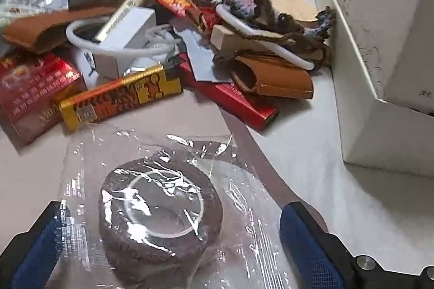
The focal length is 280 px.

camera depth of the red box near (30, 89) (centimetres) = 16.1
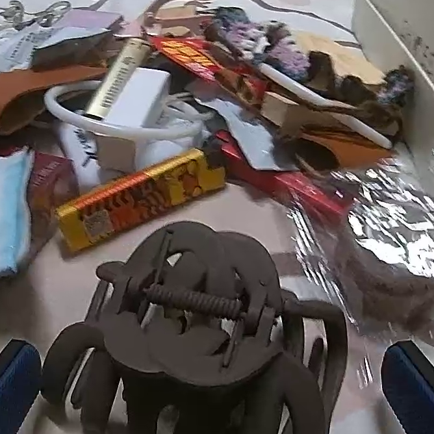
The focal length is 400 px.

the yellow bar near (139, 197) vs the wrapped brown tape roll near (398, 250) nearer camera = wrapped brown tape roll
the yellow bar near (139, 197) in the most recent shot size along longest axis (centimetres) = 7.1
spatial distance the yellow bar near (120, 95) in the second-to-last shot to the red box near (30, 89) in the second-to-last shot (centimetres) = 6.1
